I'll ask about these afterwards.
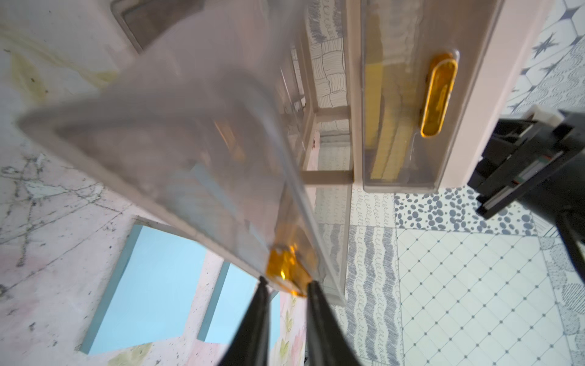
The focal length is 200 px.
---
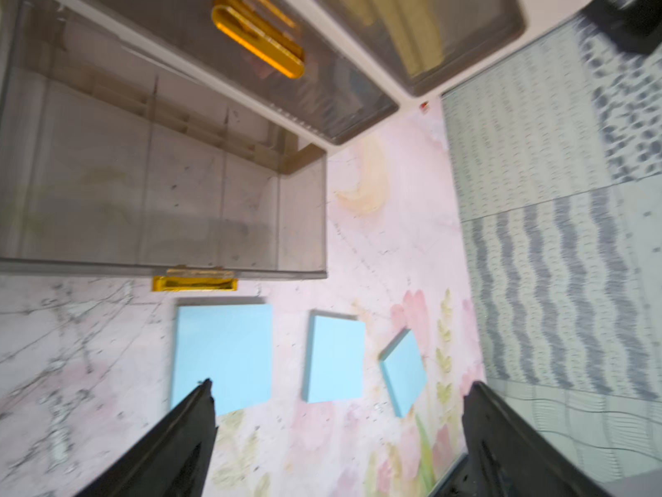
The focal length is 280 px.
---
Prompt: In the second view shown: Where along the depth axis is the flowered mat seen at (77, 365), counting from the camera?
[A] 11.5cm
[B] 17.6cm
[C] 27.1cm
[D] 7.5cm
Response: B

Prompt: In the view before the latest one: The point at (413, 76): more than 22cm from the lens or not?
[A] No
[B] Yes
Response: A

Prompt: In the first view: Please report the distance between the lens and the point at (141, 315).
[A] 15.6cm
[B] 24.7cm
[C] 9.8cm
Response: A

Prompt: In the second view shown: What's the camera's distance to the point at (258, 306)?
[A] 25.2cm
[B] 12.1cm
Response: A

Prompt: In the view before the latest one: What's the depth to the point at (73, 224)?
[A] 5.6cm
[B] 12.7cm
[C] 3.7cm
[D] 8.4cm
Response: B

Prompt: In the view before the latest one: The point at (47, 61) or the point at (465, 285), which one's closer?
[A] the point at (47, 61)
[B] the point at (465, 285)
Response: A

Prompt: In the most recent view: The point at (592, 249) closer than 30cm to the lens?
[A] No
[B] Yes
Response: A

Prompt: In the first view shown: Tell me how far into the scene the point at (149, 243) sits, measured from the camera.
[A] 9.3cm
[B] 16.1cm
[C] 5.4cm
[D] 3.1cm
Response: B

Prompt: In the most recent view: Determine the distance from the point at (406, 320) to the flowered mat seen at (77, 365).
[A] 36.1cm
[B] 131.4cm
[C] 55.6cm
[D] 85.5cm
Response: A

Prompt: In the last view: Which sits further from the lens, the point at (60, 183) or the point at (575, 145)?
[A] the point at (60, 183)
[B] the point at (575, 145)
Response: B

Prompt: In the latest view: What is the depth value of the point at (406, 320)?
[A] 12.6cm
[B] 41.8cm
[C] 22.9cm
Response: B

